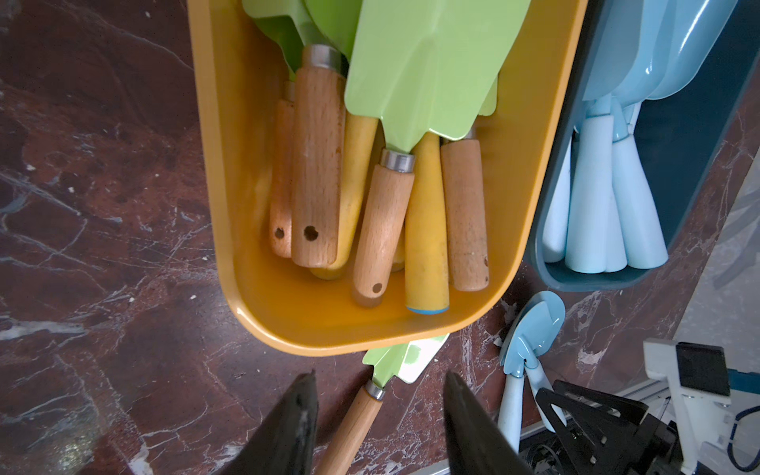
**Report the horizontal and vertical correction that brings the gripper in line with the light wooden handle @ <460, 154>. I need it in millimetres. Reply in plain English.**
Depth aside, aligning with the light wooden handle @ <460, 154> needs a move of 45 millimeters right and 59 millimeters up.

**Determine whether the gripper is lined up with the yellow box @ <299, 312> to a tolerance of 20 millimeters.**
no

